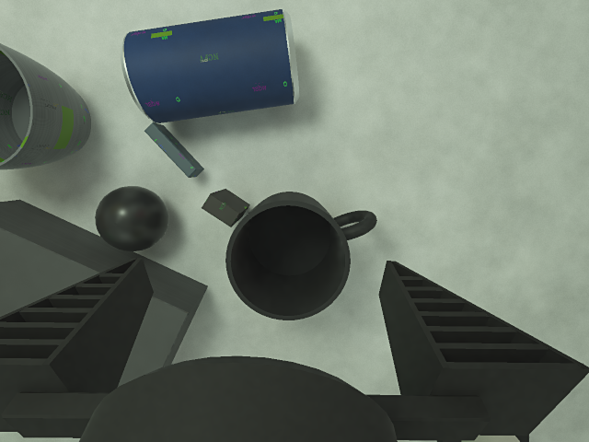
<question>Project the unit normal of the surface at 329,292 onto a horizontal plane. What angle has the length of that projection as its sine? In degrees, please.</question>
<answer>around 89 deg</answer>
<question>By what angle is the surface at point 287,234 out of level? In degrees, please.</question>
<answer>around 0 deg</answer>
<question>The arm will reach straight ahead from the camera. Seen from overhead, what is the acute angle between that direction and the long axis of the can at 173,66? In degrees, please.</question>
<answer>around 83 deg</answer>
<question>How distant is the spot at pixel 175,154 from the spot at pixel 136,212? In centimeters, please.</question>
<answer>around 6 centimetres</answer>
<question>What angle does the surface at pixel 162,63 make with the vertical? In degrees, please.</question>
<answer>around 88 deg</answer>
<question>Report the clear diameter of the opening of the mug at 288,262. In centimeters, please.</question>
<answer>around 8 centimetres</answer>
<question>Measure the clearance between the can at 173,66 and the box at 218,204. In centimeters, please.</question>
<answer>around 6 centimetres</answer>
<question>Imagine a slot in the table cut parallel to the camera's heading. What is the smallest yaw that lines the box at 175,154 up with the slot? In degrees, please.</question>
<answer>around 42 deg</answer>
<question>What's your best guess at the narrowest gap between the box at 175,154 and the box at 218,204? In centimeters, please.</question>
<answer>around 3 centimetres</answer>
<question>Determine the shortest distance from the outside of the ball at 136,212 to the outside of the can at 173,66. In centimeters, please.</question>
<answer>around 6 centimetres</answer>
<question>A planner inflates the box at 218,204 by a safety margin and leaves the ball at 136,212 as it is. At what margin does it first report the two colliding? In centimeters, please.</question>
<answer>around 4 centimetres</answer>
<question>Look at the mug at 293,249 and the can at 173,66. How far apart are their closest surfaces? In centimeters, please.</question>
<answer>around 7 centimetres</answer>
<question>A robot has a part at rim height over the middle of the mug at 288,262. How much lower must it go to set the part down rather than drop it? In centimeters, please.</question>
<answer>around 8 centimetres</answer>
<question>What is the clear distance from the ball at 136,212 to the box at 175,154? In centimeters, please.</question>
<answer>around 3 centimetres</answer>
